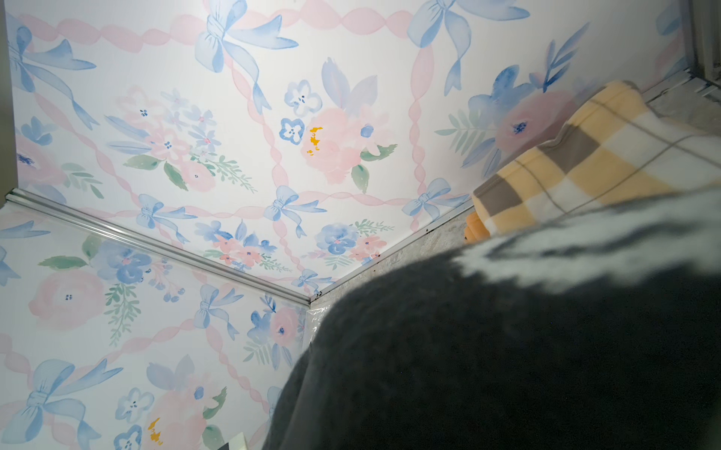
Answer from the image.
depth of point column 470, row 62: 46.6 cm.
point column 287, row 330 or point column 637, row 46 farther away: Point column 287, row 330.
point-to-point distance point column 287, row 330–point column 637, row 46: 118.6 cm.
